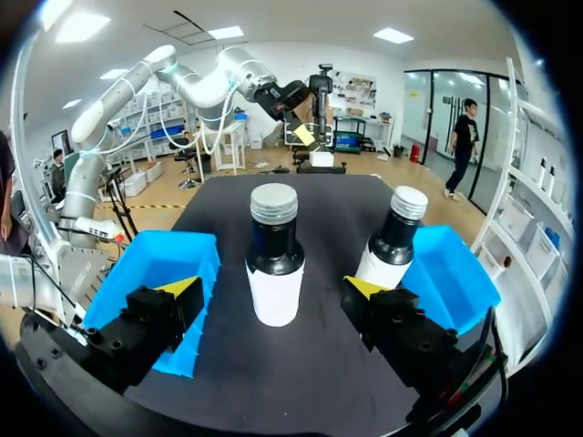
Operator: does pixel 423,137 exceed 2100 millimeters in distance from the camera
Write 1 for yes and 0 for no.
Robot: 1
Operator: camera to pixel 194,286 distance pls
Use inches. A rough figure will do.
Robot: 4 inches, roughly.
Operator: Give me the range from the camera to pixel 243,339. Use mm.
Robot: I'd estimate 222 millimeters.
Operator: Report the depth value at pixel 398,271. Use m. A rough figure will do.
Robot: Its depth is about 0.18 meters.
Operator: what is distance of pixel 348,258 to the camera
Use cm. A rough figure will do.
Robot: Somewhere near 36 centimeters.
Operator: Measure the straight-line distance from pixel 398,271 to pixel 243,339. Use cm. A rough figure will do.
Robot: Straight line: 22 centimeters.
